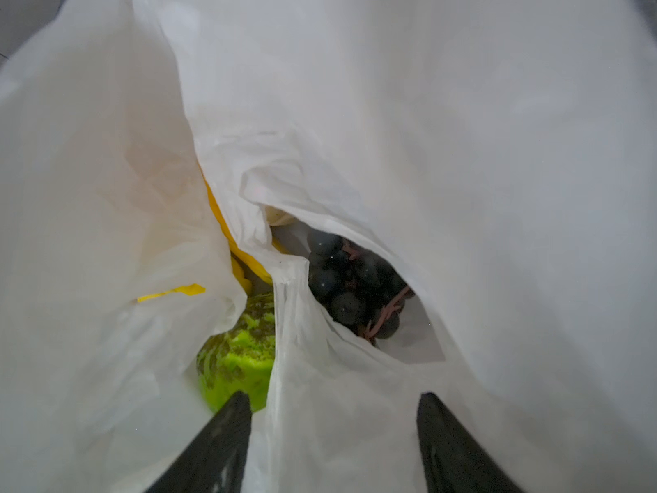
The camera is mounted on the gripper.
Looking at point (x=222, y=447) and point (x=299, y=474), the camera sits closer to point (x=222, y=447).
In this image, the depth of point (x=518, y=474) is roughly 9.4 centimetres.
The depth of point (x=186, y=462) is 6.4 centimetres.
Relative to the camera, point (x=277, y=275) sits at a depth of 15.3 centimetres.
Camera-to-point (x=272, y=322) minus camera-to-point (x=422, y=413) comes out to 6.0 centimetres.
